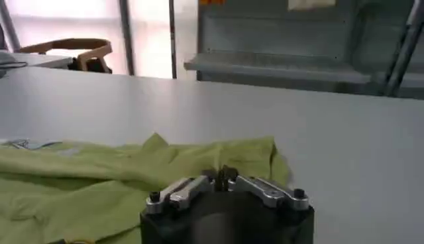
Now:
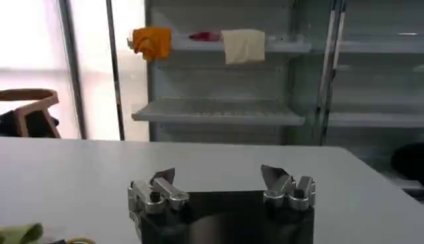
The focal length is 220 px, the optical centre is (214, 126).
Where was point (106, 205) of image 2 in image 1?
[187, 128]
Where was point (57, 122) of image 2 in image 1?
[111, 71]
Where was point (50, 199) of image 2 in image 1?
[134, 119]
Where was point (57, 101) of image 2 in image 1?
[111, 51]
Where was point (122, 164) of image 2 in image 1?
[191, 98]
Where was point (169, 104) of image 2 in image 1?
[218, 56]
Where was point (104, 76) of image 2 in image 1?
[153, 27]
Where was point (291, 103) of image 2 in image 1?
[353, 61]
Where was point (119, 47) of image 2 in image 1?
out of view
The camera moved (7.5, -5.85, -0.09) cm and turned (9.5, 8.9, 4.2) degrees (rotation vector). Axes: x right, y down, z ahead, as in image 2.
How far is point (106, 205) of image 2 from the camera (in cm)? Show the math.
In image 1: (187, 128)
Lens distortion: small
With the camera's turn undone = (187, 128) rotated by (-9.5, -8.9, -4.2) degrees = (152, 169)
Disparity in x = 152 - 106 = 46 px
Pixels from centre = 152 - 214 = -62 px
Depth = (focal length · move right - pixels from centre · move ahead) / disparity = (220 · 7.5 - (-62) · (-0.09)) / 46 = (1650 - 5.58) / 46 = 1644.42 / 46 = 35.7 cm
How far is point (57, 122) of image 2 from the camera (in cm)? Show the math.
In image 1: (111, 71)
Lens distortion: small
With the camera's turn undone = (111, 71) rotated by (-9.5, -8.9, -4.2) degrees = (66, 115)
Disparity in x = 66 - 57 = 9 px, too small to triangulate
Depth by eye ≈ 174.2 cm
